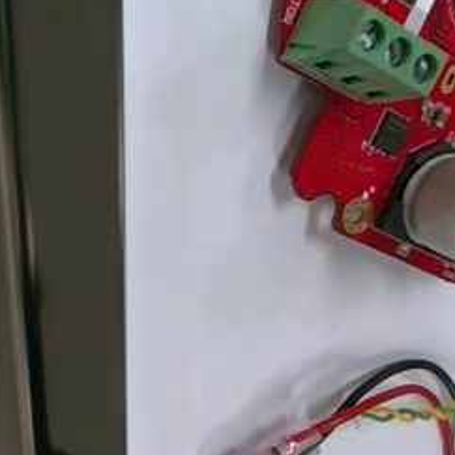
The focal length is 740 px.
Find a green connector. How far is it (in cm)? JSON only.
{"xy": [343, 42], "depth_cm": 10.0}
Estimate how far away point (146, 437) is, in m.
0.128
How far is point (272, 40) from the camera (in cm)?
10.9
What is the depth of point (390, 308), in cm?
14.5
